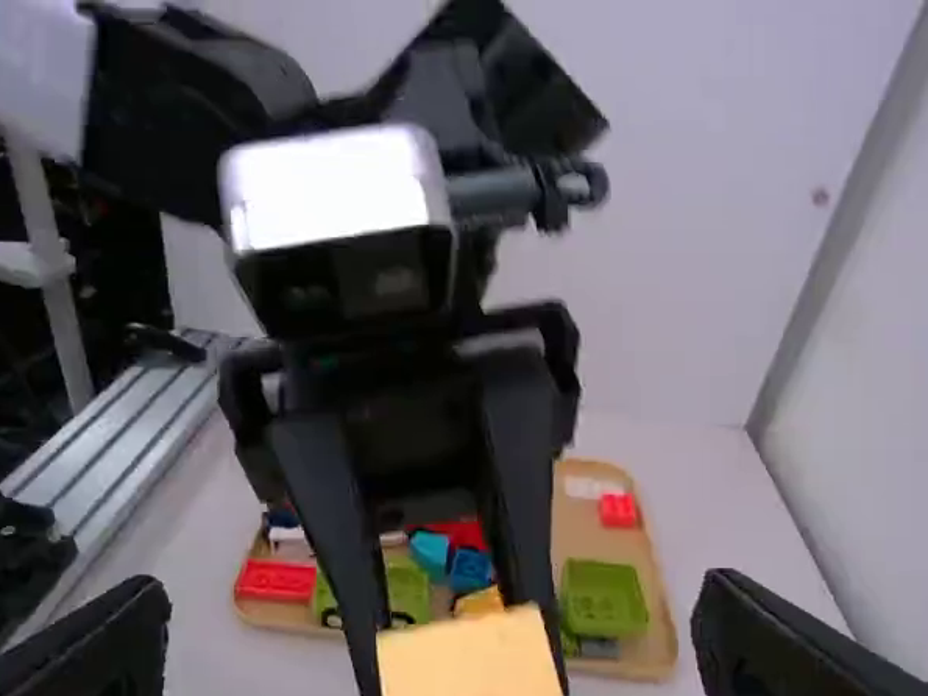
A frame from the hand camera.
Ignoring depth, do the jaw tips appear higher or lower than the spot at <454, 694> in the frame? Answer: higher
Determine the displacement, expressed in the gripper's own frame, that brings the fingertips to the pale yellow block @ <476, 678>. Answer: right by 0.008 m; down by 0.025 m; forward by 0.007 m
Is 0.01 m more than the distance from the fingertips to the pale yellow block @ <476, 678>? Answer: no
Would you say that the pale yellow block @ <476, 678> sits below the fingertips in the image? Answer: yes
